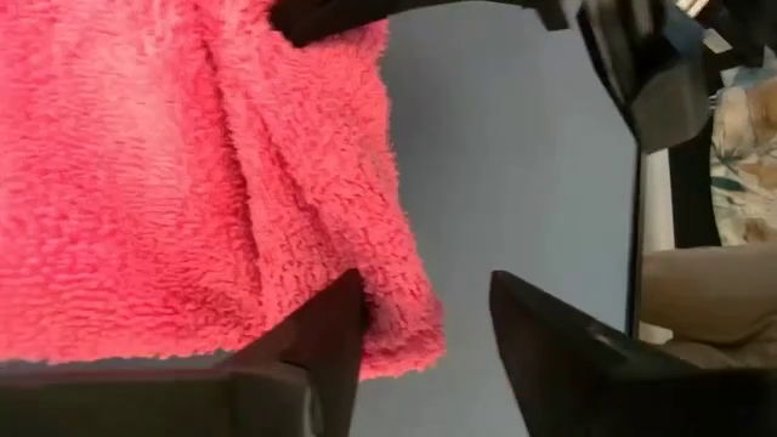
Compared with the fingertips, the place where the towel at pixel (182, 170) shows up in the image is higher.
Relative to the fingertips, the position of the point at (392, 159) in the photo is higher.
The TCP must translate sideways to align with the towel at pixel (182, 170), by 7 cm left.
